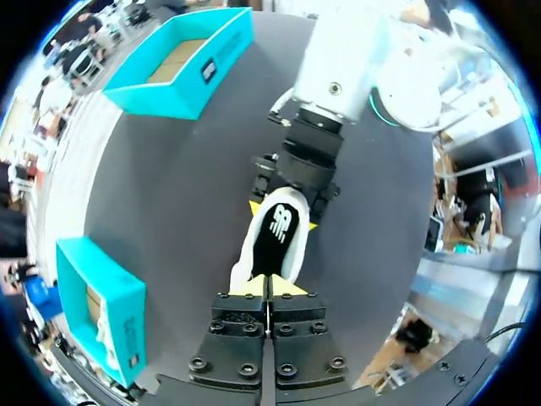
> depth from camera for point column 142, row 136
36.4 cm.
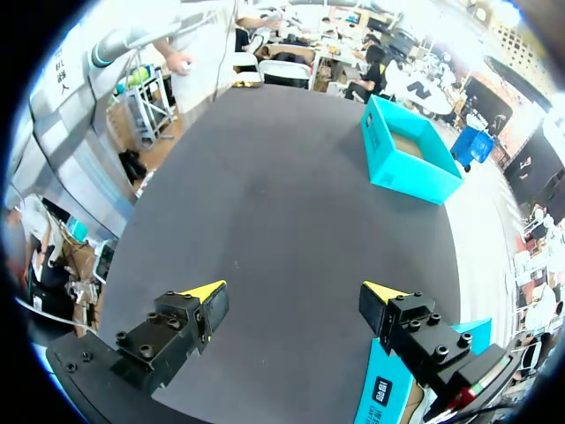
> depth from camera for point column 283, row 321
31.0 cm.
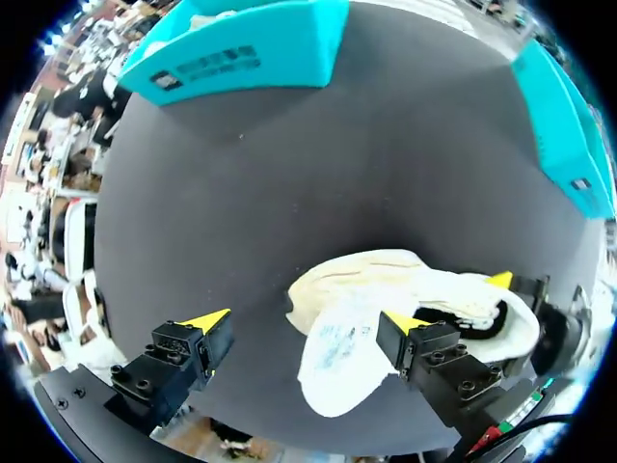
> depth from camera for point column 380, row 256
19.3 cm.
